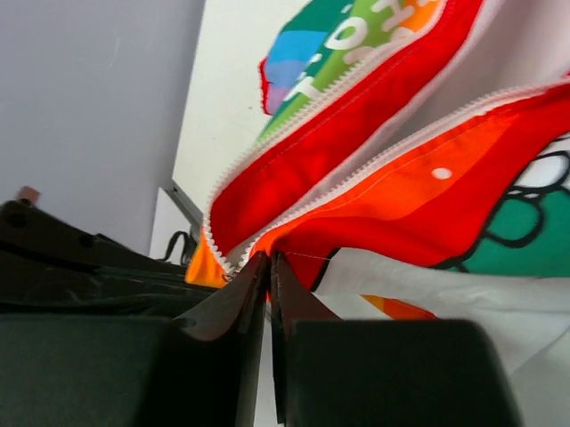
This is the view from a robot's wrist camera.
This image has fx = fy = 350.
(1) how much do we shift the wrist sideways to center the fingers on the zipper at (492,101)
A. right: 14 centimetres
B. left: 14 centimetres
Solution: A.
(2) how far do I still have to push forward to be even with the zipper at (492,101)
A. 3 centimetres
B. 6 centimetres
C. 12 centimetres
D. 23 centimetres
Solution: C.
